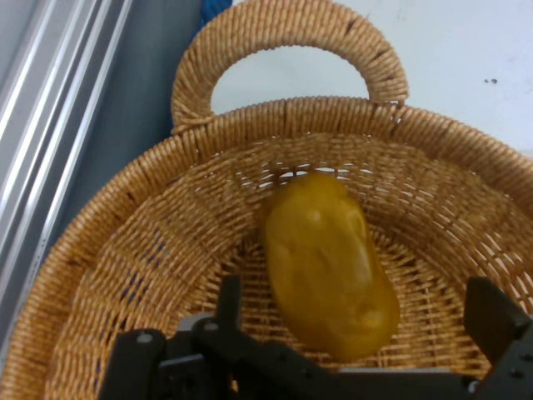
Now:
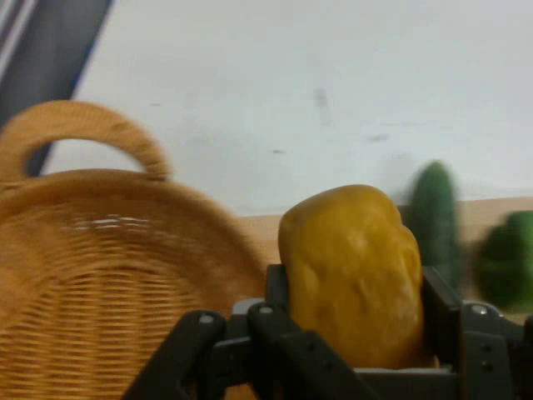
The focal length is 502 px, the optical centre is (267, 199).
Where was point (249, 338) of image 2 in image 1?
on the gripper
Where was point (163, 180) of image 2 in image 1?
[400, 104]
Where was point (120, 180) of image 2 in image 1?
[336, 109]
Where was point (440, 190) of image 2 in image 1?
out of view
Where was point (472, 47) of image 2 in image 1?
out of view
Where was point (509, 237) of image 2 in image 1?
out of view
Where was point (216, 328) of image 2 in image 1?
on the gripper
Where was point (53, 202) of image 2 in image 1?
[242, 147]
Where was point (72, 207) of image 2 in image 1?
[262, 154]
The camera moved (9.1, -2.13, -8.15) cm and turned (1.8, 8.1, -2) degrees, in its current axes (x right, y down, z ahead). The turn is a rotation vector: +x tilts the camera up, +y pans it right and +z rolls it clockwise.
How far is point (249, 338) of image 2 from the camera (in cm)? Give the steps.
Same point in image 1: it moves with the camera, so can't triangulate
Depth: about 13.1 cm
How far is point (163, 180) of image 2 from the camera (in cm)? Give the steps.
Same point in image 1: (400, 104)
Lens distortion: small
With the camera's turn undone = (400, 104) rotated by (-1.8, -8.1, 2) degrees = (329, 126)
Shift in x = 329 - 163 = 166 px
Pixels from centre = 329 - 267 = 62 px
Depth = (focal length * move right - pixels from centre * move ahead) / shift = (502 * 9.1 - 62 * (-8.15)) / 166 = (4568.2 - (-505.3)) / 166 = 5073.5 / 166 = 30.6 cm
